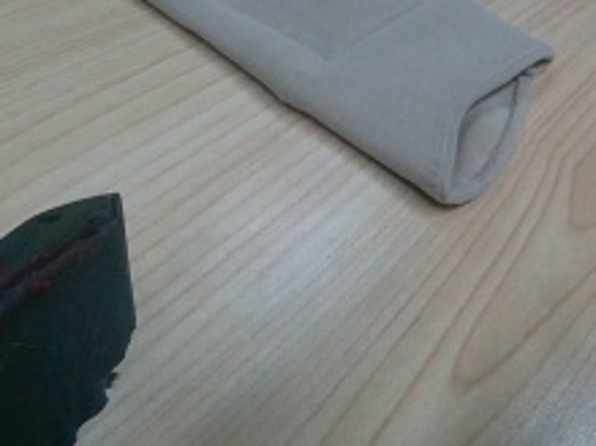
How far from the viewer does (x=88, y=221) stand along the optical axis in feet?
0.268

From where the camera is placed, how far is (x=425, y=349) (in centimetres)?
12.8

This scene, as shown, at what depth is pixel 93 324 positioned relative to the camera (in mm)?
82

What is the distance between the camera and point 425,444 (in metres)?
0.115

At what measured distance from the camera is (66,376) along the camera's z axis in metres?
0.077

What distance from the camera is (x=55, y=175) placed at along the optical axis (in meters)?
0.155

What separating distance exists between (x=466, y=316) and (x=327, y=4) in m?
0.133

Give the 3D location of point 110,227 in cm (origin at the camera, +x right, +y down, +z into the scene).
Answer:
(-2.6, 0.0, 8.4)

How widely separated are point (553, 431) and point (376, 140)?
0.087 metres

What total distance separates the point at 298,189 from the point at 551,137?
0.081 metres

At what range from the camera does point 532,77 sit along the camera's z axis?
0.633 feet

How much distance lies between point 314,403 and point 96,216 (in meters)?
0.061

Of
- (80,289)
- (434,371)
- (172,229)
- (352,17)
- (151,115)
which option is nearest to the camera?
(80,289)

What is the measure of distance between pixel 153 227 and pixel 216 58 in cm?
7.0

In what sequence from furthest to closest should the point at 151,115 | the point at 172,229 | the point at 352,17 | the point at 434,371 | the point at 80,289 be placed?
the point at 352,17, the point at 151,115, the point at 172,229, the point at 434,371, the point at 80,289

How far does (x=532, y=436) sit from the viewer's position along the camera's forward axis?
117 millimetres

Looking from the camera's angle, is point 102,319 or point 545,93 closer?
point 102,319

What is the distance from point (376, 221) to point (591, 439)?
69 mm

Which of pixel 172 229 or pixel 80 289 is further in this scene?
pixel 172 229

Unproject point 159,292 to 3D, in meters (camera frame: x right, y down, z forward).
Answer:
(-0.030, 0.015, 0.135)

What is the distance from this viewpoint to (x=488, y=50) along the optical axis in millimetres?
200

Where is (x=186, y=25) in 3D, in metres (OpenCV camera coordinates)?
(-0.037, -0.066, 0.198)

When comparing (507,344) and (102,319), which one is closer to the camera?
(102,319)
